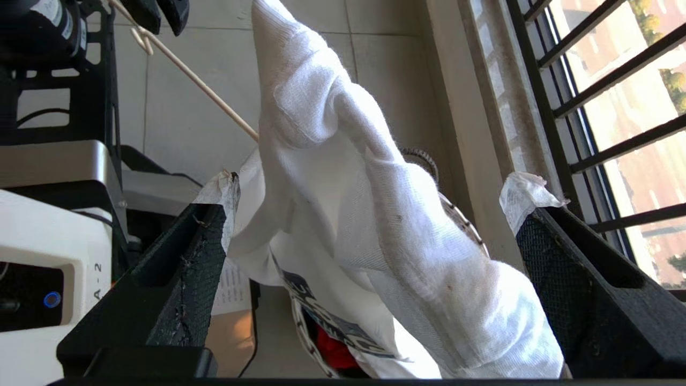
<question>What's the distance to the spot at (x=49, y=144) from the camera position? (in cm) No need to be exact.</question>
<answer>41 cm</answer>
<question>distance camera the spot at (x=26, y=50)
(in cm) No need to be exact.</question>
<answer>42 cm</answer>
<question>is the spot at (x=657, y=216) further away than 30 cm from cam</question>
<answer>yes</answer>
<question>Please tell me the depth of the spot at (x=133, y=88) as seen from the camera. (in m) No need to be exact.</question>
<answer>0.95 m</answer>
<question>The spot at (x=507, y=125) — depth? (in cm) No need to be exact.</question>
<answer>80 cm</answer>
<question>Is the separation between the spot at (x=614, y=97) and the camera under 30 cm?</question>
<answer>no</answer>
